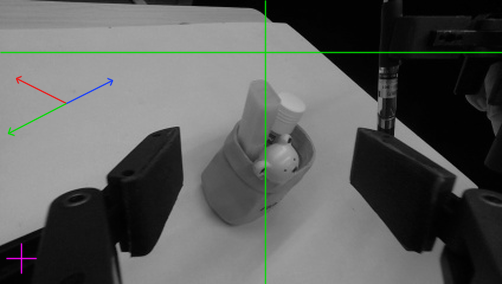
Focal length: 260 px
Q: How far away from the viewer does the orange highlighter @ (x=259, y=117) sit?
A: 16.0 cm.
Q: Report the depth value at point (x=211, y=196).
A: 22.5 cm.
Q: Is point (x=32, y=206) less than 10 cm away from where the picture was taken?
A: No.
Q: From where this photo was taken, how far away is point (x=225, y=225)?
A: 23.2 cm.
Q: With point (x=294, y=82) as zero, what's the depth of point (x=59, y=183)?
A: -23.4 cm.
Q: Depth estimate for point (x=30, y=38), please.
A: 28.3 cm.
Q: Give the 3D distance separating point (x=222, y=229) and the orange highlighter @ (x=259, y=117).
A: 12.0 cm.
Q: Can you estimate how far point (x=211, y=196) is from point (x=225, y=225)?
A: 3.1 cm.
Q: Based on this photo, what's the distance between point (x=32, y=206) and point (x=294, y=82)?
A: 37.3 cm.
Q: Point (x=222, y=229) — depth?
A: 22.9 cm.
